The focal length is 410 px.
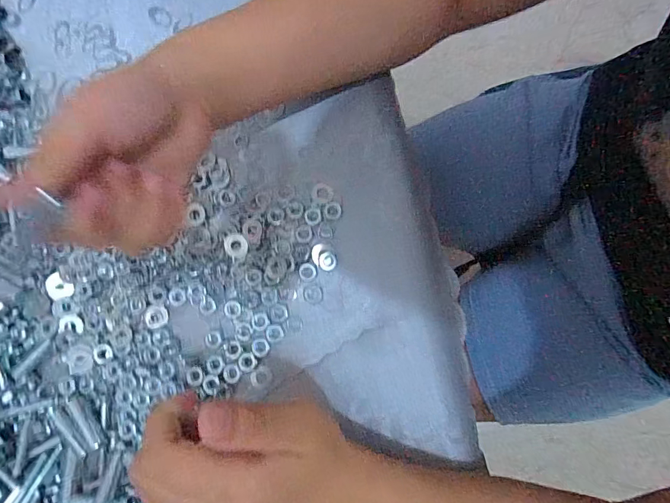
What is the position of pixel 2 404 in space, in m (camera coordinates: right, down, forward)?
(-0.240, 0.110, 0.295)

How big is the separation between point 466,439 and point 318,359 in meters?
0.113

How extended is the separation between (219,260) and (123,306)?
7.9 cm

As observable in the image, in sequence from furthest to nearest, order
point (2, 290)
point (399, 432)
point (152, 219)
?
1. point (2, 290)
2. point (399, 432)
3. point (152, 219)

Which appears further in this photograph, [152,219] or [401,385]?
[401,385]

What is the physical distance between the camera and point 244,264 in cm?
29.8

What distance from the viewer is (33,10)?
35.2 cm

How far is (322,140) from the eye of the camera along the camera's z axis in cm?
30.8

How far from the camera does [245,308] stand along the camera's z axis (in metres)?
0.297

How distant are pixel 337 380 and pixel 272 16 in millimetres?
241

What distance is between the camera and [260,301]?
296 mm

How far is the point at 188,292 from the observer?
300 millimetres

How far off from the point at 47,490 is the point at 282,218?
25.5 centimetres

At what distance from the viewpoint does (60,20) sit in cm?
34.7

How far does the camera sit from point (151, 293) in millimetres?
300

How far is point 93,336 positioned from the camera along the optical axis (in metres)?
0.299

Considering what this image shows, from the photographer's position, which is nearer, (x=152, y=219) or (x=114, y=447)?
(x=152, y=219)

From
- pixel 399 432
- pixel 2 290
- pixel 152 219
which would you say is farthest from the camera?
pixel 2 290

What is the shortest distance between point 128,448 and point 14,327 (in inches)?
5.11

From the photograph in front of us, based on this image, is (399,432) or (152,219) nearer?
(152,219)

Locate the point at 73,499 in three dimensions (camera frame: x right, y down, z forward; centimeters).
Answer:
(-17.8, 16.9, 27.8)

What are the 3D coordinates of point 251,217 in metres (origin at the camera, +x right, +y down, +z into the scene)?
(-0.062, -0.025, 0.301)

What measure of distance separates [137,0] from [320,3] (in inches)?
7.24
